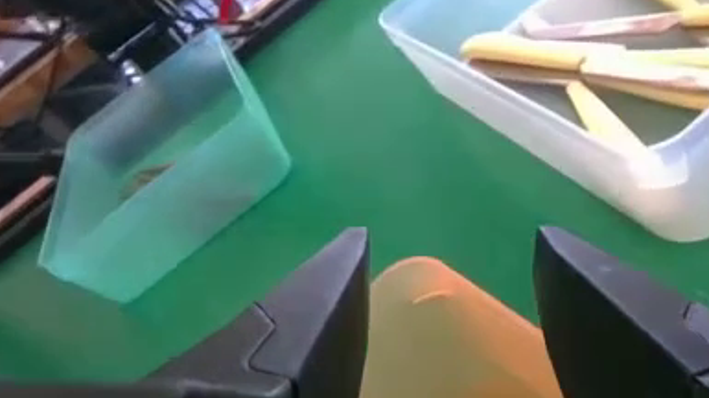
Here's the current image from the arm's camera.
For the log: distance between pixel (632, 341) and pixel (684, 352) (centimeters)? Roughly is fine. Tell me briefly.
The vector from pixel (632, 341) to pixel (684, 352) has a length of 1 centimeter.
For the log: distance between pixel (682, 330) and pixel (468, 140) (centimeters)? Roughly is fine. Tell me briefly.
The vector from pixel (682, 330) to pixel (468, 140) has a length of 30 centimeters.
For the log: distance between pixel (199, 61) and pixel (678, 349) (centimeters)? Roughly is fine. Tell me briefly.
The vector from pixel (199, 61) to pixel (678, 349) has a length of 62 centimeters.
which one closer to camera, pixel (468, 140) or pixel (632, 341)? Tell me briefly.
Out of pixel (468, 140) and pixel (632, 341), closest to the camera is pixel (632, 341).
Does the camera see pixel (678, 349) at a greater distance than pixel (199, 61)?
no
